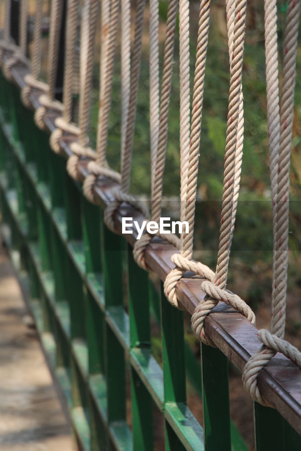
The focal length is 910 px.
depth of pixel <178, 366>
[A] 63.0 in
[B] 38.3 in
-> A
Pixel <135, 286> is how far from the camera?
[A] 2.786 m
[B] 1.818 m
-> B
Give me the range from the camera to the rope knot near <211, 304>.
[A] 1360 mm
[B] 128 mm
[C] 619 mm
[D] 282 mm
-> A
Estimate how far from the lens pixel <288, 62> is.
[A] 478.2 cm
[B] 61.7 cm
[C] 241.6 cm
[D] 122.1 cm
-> D
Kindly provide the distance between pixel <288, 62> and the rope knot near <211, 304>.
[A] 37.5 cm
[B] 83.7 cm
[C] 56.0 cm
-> A
